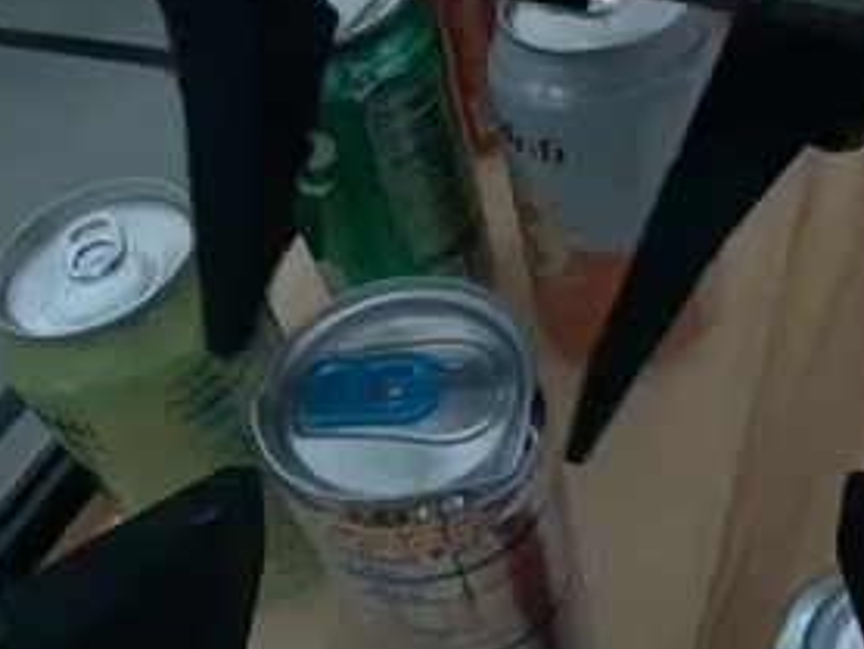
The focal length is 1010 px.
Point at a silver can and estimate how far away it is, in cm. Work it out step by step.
Position in the image: (396, 405)
Edge pixels: (328, 562), (558, 496)
Size in the image = sqrt((558 - 328)^2 + (562 - 496)^2) = 239 px
Real size: about 4.4 cm
Distance from the camera = focal length * real size / size in the image = 1010 * 4.4 / 239 = 18.6 cm
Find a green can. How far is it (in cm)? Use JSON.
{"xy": [390, 212], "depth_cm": 32.8}
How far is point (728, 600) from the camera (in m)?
0.326
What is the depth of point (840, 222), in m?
0.429
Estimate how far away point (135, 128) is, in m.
2.128
